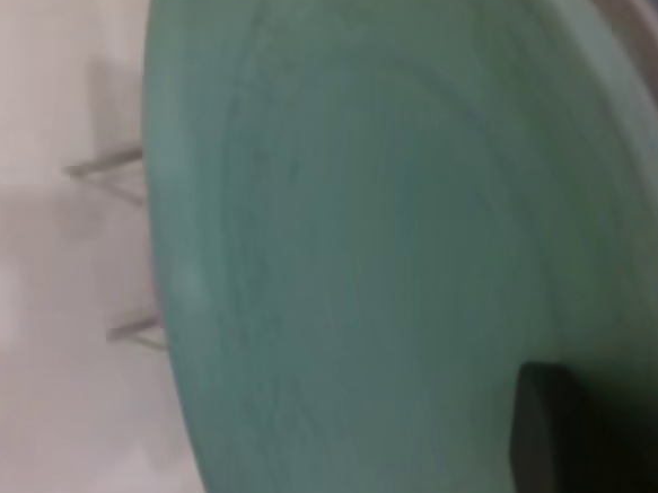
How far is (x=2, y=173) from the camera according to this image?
32.3 cm

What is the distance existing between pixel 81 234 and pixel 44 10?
0.355ft

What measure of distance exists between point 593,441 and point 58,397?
0.302 m

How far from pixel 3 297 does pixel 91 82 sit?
0.369ft

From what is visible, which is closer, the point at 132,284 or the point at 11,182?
the point at 11,182

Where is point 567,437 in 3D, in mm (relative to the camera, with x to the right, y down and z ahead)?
(34, 27, 99)

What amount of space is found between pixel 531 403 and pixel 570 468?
23 mm

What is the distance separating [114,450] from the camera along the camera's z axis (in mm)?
357

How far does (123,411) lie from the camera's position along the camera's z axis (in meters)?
0.358

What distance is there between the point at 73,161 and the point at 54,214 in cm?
2.8

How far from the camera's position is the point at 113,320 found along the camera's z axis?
352 millimetres

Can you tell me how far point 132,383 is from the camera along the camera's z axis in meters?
0.359

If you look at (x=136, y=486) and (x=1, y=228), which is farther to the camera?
(x=136, y=486)

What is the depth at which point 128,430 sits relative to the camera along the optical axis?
36.0 centimetres

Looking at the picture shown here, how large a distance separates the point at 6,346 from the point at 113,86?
0.452ft

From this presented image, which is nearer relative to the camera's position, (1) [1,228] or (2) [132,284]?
(1) [1,228]

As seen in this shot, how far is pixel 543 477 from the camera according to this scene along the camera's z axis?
0.094 metres

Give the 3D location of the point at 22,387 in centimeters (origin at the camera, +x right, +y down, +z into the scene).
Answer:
(-14.9, 6.8, 33.3)

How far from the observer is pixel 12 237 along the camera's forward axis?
0.327 meters

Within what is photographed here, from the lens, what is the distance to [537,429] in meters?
0.107

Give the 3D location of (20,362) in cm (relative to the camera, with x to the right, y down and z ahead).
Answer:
(-14.9, 5.6, 33.2)
